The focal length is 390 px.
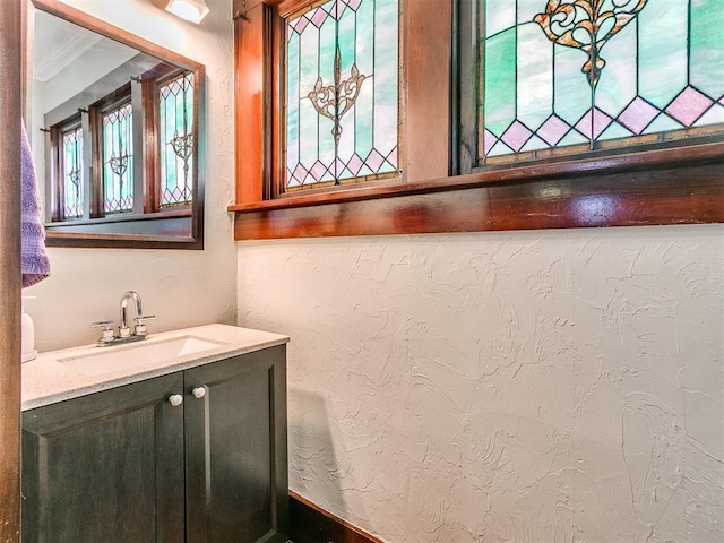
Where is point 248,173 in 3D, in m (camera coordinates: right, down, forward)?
(-0.47, -0.40, 1.59)

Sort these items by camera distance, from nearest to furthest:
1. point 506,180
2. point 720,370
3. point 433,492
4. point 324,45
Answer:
point 720,370 → point 506,180 → point 433,492 → point 324,45

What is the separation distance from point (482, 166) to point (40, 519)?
4.29ft

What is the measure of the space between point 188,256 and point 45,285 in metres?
0.45

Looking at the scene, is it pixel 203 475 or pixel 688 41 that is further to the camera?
pixel 203 475

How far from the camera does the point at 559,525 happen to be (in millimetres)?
930

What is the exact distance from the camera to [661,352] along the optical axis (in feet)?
2.66

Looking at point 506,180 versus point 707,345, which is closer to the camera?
point 707,345

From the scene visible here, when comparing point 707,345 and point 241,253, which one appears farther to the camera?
point 241,253

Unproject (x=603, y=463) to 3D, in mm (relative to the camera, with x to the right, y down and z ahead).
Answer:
(545, 433, 875)

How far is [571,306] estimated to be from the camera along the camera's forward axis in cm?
91

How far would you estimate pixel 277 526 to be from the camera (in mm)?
1272

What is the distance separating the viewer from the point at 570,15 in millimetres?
947

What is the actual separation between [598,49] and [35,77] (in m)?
1.50

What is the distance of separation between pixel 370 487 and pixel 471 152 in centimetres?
109

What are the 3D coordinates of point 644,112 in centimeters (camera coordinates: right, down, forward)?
(64, -36, 87)

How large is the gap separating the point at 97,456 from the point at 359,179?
1.05 m

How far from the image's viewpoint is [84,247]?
122 centimetres

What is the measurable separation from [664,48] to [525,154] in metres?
0.34

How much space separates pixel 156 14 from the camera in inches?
54.2

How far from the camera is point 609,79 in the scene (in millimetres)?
909

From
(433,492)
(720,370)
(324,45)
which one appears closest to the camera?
(720,370)

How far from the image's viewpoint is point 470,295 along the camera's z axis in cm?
105
